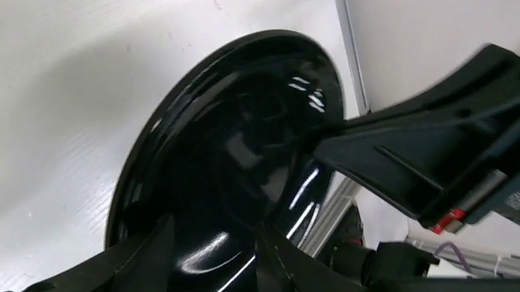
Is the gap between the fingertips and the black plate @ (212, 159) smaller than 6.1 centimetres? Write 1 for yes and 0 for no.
1
